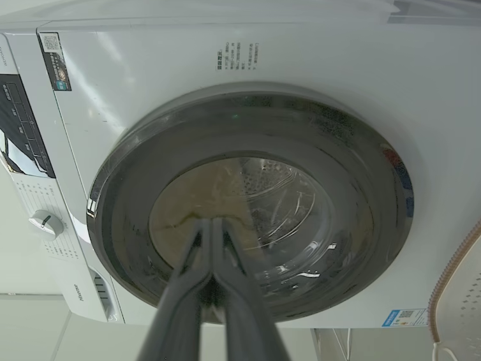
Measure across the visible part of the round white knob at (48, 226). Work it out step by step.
Physical span ≈ 5.1 cm
Edges: (35, 213), (57, 235)
Span in pixels = √((57 - 35)² + (235 - 213)²) = 31 px
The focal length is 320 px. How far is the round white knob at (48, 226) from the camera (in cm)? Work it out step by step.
Depth = focal length · physical span / span in pixels = 320 · 5.1 / 31 = 52.6 cm
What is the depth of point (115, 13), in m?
0.419
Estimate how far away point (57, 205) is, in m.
0.505
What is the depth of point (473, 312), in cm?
51.9
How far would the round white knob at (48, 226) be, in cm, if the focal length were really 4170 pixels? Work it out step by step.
Depth = focal length · physical span / span in pixels = 4170 · 5.1 / 31 = 686.0 cm
